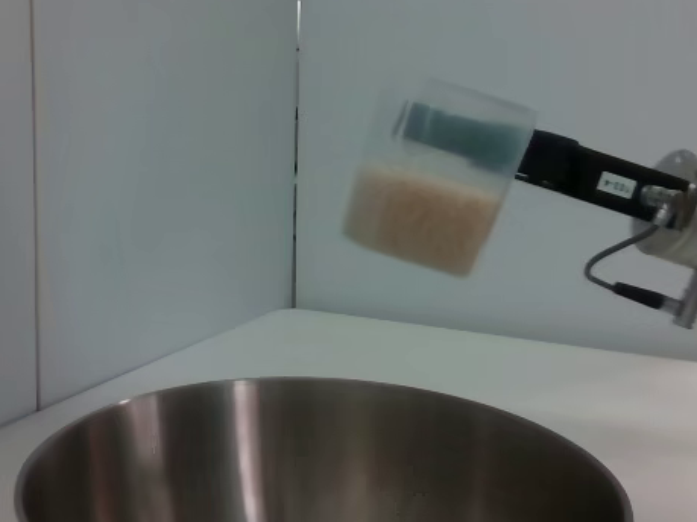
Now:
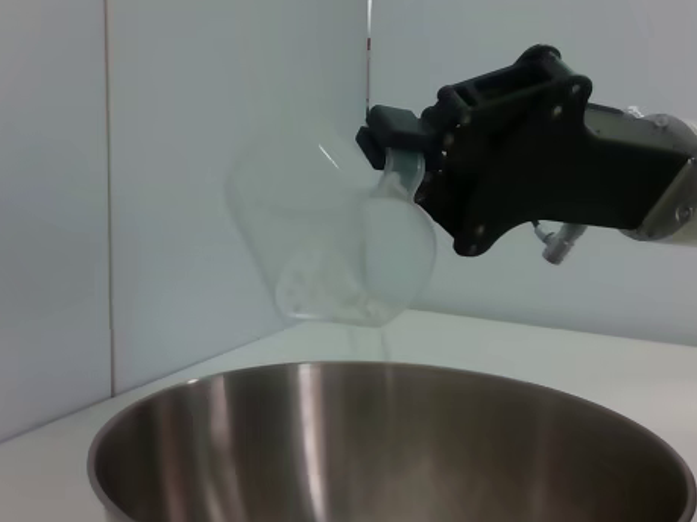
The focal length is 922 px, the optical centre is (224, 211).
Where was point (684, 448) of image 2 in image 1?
[608, 455]
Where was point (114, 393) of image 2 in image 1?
[40, 407]
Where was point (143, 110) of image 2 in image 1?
[70, 113]
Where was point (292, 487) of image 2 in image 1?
[227, 509]
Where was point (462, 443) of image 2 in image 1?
[398, 460]
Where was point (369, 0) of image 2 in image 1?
[298, 2]
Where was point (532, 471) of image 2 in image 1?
[468, 488]
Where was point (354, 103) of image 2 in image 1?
[284, 107]
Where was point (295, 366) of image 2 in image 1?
[230, 383]
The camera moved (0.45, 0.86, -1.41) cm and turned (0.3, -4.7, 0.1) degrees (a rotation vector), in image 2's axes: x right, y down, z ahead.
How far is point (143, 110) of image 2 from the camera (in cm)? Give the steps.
Match in image 1: (70, 113)
Lens distortion: small
Corrected for the turn = (70, 113) rotated by (-0.3, 4.7, -0.1) degrees = (147, 119)
Parallax in y = 119 - 110 = 9 px, too small to triangulate
Depth ≈ 68.9 cm
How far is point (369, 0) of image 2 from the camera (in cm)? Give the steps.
Match in image 1: (298, 2)
Lens distortion: small
Corrected for the turn = (298, 2) rotated by (-0.3, 4.7, -0.1) degrees = (374, 5)
Parallax in x = 374 - 369 = 5 px, too small to triangulate
Depth ≈ 96.6 cm
